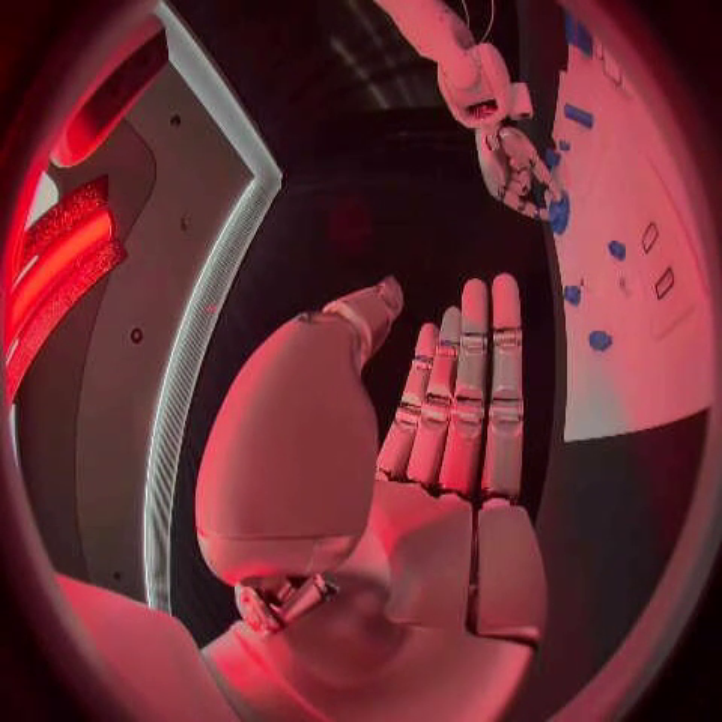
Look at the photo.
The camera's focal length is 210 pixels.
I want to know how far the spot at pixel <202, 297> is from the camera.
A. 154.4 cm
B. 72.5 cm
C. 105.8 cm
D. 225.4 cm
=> C
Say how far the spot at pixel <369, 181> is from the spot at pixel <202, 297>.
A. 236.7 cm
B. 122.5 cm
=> B
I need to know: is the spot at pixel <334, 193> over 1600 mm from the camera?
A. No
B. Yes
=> A
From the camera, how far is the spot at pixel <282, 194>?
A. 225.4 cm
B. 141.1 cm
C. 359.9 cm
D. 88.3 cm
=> B
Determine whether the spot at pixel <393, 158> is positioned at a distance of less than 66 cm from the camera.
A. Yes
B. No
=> B
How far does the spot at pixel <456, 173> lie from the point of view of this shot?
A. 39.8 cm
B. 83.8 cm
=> B
